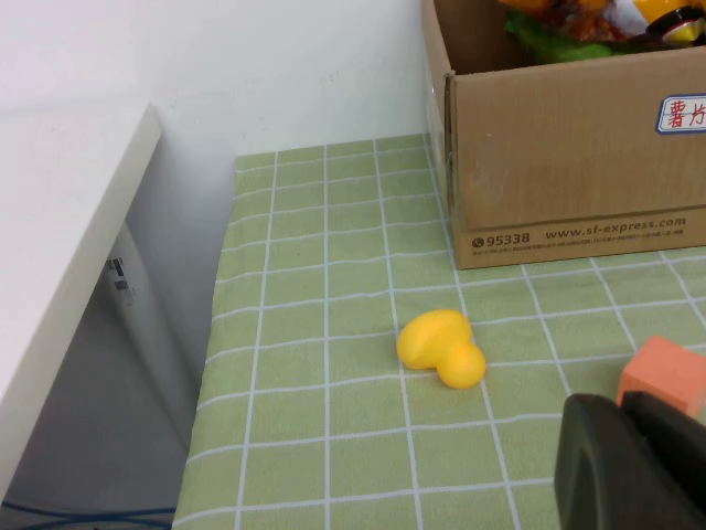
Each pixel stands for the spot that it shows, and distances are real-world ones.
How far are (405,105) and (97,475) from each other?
2.079 feet

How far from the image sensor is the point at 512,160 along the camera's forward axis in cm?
43.0

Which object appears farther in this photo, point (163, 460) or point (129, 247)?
point (163, 460)

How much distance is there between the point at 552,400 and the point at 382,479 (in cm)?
11.2

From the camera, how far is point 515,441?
37.7 cm

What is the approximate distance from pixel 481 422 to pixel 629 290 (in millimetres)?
155

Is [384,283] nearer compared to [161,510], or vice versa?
[384,283]

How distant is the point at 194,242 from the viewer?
0.74 m

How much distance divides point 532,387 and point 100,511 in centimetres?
74.4

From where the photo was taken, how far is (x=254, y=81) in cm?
62.9

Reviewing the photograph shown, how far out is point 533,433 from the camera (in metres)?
0.38

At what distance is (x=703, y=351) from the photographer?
1.350 feet

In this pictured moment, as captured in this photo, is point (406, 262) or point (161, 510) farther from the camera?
point (161, 510)

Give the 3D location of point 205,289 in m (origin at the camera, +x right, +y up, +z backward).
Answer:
(-0.169, -0.019, -0.786)

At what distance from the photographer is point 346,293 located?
49.5cm

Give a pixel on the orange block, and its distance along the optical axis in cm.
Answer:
(664,374), 35.3 cm

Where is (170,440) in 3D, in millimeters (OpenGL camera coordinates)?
(-225, -210, -845)

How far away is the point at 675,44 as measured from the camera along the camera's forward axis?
0.45 meters
